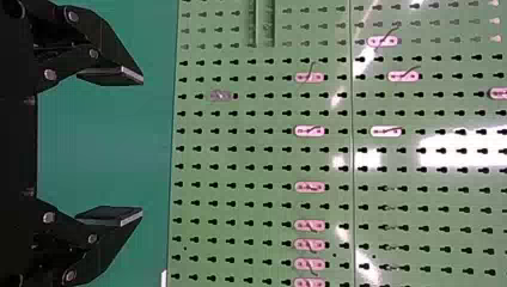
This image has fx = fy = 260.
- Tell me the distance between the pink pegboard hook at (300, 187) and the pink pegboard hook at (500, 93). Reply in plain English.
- I'd say 589mm.
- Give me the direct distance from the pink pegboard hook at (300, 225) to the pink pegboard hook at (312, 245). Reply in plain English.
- Roughly 62mm in a straight line.
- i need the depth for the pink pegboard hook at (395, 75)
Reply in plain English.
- Its depth is about 719mm.
